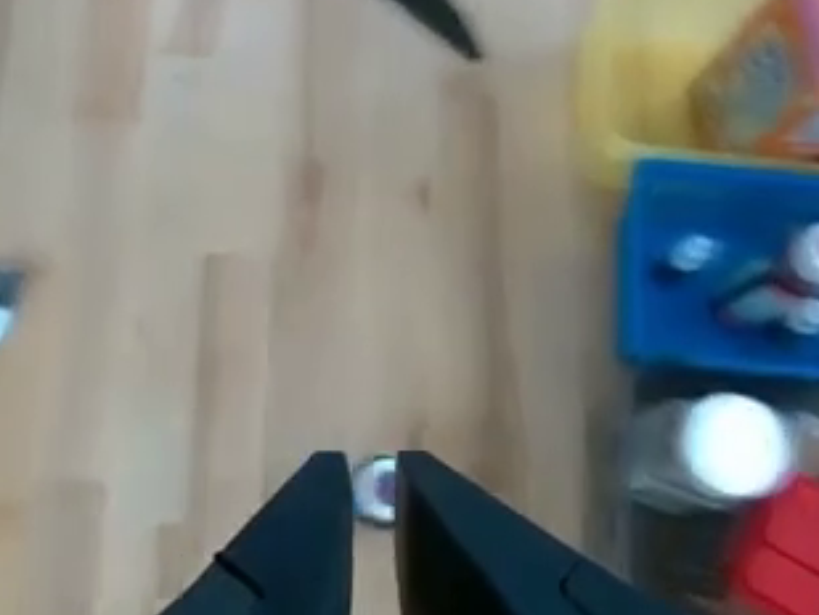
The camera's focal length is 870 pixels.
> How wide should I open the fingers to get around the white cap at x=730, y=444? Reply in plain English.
It measures about 5.2 cm.
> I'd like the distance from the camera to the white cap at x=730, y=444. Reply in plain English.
I'd say 37.4 cm.
